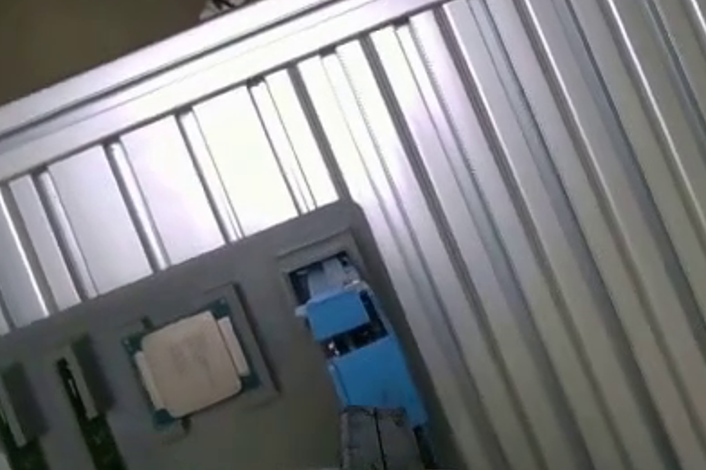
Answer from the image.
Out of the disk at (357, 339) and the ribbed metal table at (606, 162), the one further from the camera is the ribbed metal table.
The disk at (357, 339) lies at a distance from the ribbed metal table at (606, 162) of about 8.3 inches.
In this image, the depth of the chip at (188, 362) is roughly 13.0 inches.
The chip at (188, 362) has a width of 1.9 inches.
